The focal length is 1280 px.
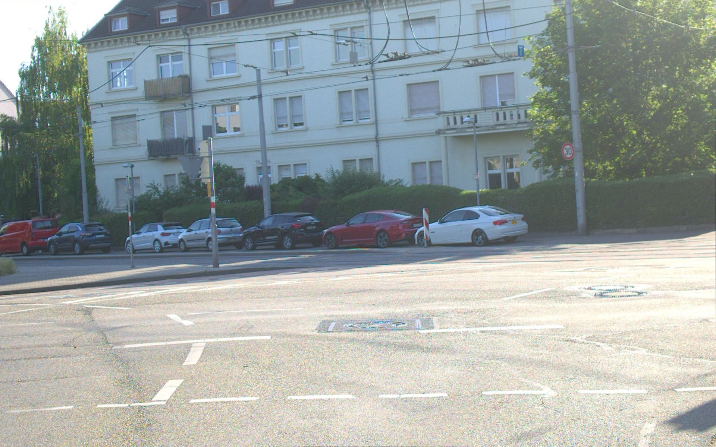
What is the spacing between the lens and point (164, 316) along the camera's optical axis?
16269mm

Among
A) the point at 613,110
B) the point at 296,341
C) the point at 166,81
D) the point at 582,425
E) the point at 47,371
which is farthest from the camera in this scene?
the point at 166,81

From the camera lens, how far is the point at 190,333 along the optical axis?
1439 cm

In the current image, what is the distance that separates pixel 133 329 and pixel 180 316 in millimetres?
1210

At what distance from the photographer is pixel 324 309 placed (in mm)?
16514

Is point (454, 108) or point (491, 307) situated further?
point (454, 108)

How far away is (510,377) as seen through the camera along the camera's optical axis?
10.2 meters

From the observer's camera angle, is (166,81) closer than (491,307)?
No

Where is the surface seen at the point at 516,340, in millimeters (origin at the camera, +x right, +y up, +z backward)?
(1580, -1185, -12524)

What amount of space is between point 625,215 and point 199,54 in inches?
1573

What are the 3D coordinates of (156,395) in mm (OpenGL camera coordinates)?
(-1551, -1362, -9926)

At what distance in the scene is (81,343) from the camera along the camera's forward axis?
13.9 metres

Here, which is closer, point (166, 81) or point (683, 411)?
point (683, 411)

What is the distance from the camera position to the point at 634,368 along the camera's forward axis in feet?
34.8

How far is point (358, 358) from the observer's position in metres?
11.5

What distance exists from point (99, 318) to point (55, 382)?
5.62 metres

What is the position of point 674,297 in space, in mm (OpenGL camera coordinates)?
(4078, -991, -16341)

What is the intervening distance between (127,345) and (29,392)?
3.22 m

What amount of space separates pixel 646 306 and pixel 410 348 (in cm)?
437

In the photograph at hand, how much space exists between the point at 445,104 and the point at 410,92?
87.6 inches

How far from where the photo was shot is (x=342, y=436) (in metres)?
8.10

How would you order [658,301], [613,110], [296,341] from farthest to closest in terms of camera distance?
[613,110] → [658,301] → [296,341]

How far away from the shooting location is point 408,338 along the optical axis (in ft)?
42.3
